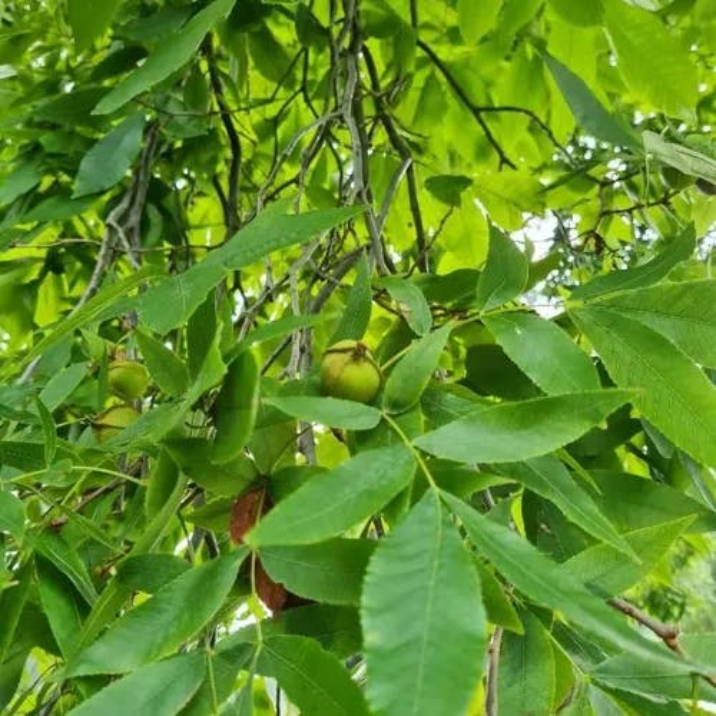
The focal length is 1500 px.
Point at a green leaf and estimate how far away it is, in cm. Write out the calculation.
Pixel: (557, 586)
Edges: (443, 497), (686, 672)
Size in pixels = sqrt((686 - 443)^2 + (672 - 497)^2) = 299 px
True size ≈ 12.4 cm
Distance from the camera = focal length * true size / size in pixels = 1500 * 12.4 / 299 = 62.2 cm
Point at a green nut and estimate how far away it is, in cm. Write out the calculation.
Pixel: (350, 373)
Edges: (328, 348), (374, 398)
Size in pixels = sqrt((374 - 328)^2 + (398 - 348)^2) = 68 px
True size ≈ 3.5 cm
Distance from the camera = focal length * true size / size in pixels = 1500 * 3.5 / 68 = 77.2 cm
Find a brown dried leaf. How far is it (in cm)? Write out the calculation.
Pixel: (247, 513)
Edges: (232, 540), (262, 487)
Size in pixels = sqrt((262 - 232)^2 + (540 - 487)^2) = 61 px
True size ≈ 3.0 cm
Distance from the camera = focal length * true size / size in pixels = 1500 * 3.0 / 61 = 73.8 cm
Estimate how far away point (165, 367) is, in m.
0.77
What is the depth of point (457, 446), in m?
0.68
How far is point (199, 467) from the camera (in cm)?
74.0
